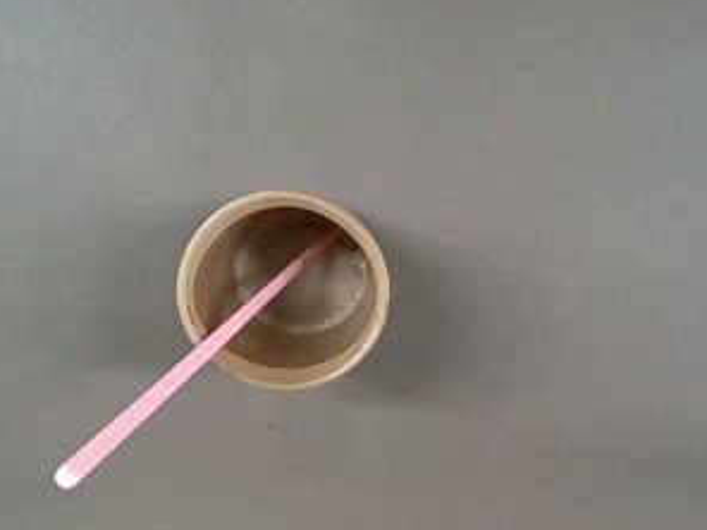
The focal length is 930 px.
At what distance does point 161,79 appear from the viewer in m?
0.489

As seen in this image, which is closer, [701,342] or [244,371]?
[244,371]

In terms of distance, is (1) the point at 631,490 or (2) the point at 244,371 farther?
(1) the point at 631,490

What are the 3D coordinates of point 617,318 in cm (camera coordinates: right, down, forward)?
(14.1, 2.9, 49.1)

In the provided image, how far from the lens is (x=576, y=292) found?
0.491 m

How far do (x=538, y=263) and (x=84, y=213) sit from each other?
24.0 centimetres

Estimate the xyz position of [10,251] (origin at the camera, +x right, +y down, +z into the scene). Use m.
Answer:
(-0.182, -0.006, 0.496)

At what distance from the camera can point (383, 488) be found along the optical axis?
1.639ft

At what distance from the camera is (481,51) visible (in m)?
0.484

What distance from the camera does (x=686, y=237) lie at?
48.7 centimetres

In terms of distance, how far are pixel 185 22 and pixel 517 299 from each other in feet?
0.731

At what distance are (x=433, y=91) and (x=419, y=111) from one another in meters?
0.012

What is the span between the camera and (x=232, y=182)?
49.1cm

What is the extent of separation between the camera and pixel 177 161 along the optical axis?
491mm

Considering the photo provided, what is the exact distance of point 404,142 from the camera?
48.8 centimetres

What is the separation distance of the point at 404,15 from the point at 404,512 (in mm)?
263

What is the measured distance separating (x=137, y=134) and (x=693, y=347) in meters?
0.315

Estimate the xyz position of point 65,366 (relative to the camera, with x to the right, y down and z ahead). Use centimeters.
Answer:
(-15.5, 5.5, 49.9)

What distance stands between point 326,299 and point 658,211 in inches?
7.08

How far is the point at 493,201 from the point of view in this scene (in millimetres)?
488
